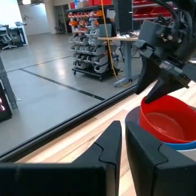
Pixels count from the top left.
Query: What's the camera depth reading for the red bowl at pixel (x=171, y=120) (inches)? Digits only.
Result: 13.1
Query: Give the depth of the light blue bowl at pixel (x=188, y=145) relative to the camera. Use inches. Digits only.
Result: 9.7
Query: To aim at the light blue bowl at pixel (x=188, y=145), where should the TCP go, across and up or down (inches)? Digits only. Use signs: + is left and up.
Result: -4.0, -3.5
